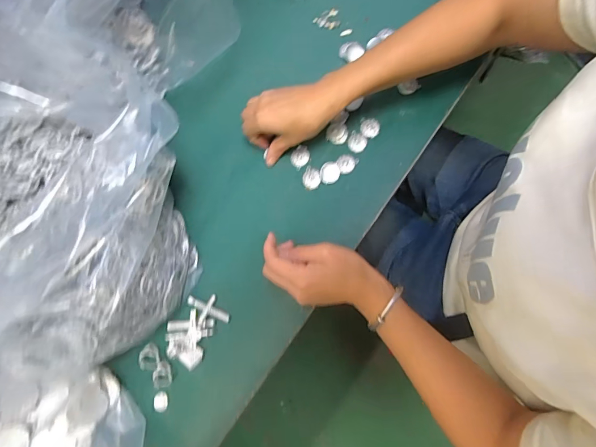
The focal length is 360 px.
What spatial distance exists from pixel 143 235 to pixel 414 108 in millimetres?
354

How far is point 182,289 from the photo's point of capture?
16.67 inches

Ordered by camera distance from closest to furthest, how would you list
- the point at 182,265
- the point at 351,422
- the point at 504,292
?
1. the point at 504,292
2. the point at 182,265
3. the point at 351,422

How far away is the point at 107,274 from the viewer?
352 mm

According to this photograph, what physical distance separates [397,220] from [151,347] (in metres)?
0.38

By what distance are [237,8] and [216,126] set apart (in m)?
0.17

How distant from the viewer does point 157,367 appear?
412 millimetres

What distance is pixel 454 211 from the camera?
0.50 metres

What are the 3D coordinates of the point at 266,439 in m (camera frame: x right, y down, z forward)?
(-0.085, 0.611, 1.029)

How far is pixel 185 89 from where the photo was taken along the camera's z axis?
500mm

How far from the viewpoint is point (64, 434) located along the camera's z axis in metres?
0.39

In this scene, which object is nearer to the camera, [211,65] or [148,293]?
[148,293]

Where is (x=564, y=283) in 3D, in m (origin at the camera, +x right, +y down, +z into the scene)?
(0.159, 0.036, 0.202)

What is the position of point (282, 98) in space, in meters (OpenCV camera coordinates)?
(-0.017, -0.141, 0.408)

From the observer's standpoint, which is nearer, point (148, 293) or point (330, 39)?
point (148, 293)

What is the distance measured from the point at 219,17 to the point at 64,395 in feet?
1.66

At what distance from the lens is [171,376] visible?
41.0 cm

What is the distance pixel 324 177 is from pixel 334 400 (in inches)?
33.00

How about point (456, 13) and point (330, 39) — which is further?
point (330, 39)

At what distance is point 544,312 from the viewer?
21.0 cm

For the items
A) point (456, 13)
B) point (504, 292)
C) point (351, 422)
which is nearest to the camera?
point (504, 292)

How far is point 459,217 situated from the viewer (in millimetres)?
498

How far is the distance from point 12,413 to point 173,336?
0.17 m
